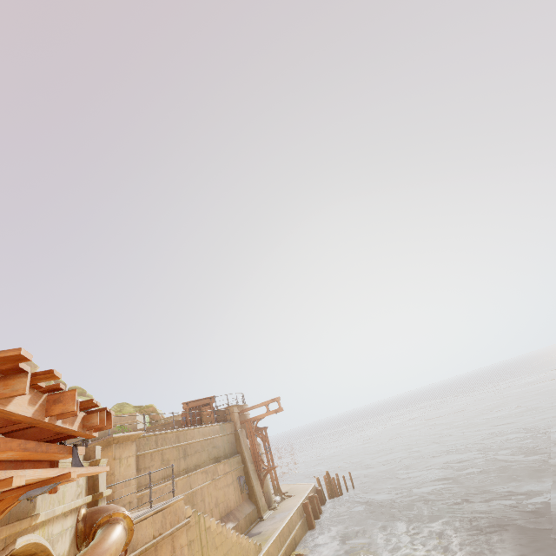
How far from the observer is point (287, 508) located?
18109 mm

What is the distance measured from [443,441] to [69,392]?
146 ft

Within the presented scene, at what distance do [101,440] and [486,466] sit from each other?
27.4 m

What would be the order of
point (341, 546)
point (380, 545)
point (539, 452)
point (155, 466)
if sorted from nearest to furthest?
point (155, 466)
point (380, 545)
point (341, 546)
point (539, 452)

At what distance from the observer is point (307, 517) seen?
59.3 feet

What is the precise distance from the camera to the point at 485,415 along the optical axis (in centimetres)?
4409

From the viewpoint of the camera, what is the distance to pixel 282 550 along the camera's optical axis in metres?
13.8

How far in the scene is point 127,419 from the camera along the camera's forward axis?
64.4ft

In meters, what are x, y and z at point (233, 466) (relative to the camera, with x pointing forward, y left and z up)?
(17.86, 2.87, -12.14)

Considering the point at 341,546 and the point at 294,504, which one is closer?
the point at 341,546

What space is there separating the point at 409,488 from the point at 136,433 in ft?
74.6

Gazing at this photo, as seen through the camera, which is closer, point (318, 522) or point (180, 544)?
point (180, 544)

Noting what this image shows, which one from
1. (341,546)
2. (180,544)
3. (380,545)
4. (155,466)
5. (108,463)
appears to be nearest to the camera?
(180,544)

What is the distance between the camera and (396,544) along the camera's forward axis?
14.9 m

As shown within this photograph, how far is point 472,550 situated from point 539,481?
28.2 ft

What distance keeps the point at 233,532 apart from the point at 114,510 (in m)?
8.57

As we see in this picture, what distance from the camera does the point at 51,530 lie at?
4395 mm

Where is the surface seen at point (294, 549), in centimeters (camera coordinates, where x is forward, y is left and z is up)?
(1524, -93, -1488)

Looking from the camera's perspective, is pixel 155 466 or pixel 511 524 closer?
pixel 155 466

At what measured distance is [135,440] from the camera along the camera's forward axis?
446 inches

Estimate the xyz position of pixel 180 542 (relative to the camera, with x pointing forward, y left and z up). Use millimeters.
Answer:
(8758, 3079, -8334)

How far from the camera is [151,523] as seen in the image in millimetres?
8109

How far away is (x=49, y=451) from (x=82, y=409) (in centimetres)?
53
